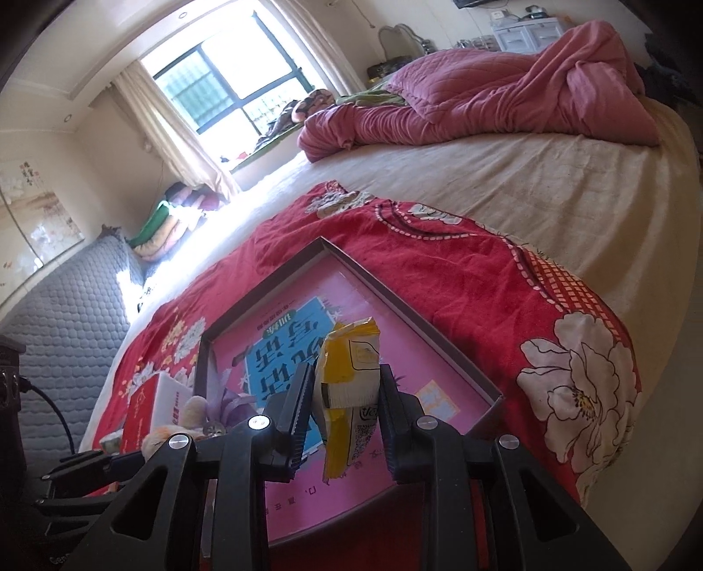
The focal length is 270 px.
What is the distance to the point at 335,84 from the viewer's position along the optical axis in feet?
7.337

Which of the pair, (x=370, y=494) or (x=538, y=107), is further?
(x=538, y=107)

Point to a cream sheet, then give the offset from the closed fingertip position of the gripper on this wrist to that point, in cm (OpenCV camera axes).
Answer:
[527, 185], offset (21.6, -17.5, 12.1)

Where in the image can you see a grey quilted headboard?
(66, 316)

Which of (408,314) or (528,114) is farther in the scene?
(528,114)

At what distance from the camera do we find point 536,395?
11.5 centimetres

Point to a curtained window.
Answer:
[229, 83]

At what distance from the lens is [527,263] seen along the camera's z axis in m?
0.174

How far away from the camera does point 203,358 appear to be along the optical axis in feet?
1.030

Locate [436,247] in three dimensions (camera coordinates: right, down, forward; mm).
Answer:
(89, -52, 253)

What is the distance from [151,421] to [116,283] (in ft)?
5.093

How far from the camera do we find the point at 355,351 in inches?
4.07

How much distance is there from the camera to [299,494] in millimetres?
152

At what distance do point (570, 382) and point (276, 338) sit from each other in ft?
0.912

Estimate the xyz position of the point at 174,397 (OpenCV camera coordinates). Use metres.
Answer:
(-0.173, 0.097, 0.221)

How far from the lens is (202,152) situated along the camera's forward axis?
2.054 meters

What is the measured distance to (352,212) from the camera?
38.0 centimetres

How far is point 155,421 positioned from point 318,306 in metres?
0.207

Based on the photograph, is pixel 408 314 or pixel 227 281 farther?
pixel 227 281

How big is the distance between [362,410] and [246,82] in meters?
3.968
